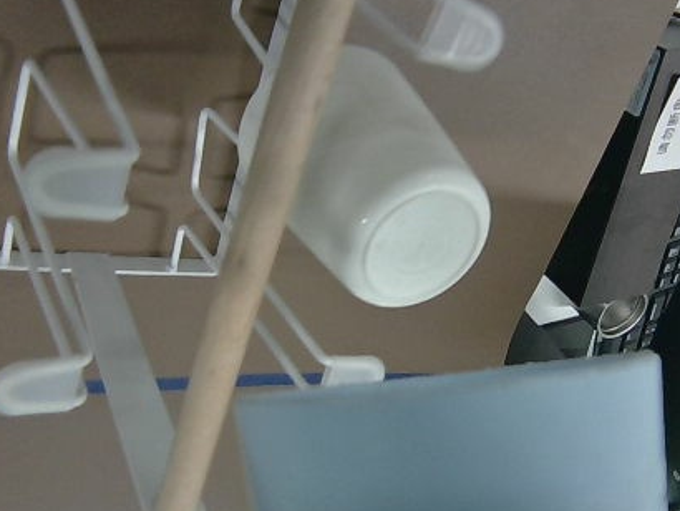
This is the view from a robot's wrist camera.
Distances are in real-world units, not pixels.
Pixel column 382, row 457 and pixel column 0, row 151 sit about 294 mm from each other.
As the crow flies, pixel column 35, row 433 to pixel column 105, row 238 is 132 mm.
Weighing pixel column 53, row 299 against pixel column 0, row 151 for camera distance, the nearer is pixel column 0, row 151.
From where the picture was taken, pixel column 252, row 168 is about 203 mm away.
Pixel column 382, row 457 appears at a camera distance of 108 mm.
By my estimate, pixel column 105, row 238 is 393 mm from the camera.
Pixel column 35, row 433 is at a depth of 444 mm.
